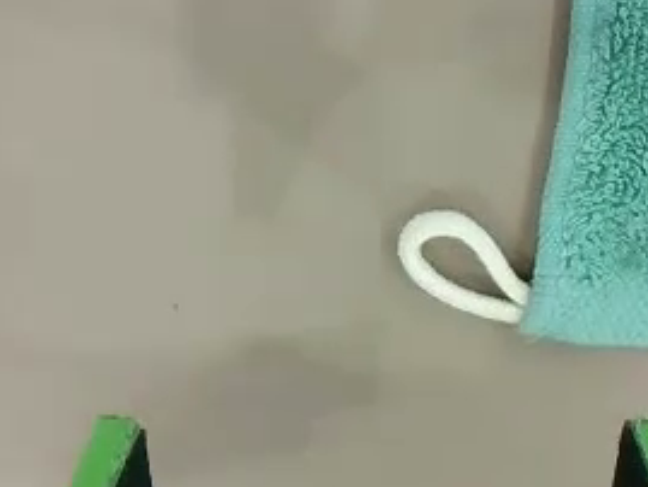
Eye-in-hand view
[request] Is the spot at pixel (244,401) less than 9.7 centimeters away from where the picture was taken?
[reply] No
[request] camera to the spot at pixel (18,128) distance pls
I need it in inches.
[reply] 6.9 inches
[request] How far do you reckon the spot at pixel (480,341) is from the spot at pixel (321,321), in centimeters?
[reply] 3.6 centimeters
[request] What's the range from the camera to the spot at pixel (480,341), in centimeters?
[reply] 19.5 centimeters
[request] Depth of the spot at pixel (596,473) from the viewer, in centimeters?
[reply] 21.0 centimeters
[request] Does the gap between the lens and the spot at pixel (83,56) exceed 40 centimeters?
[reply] No
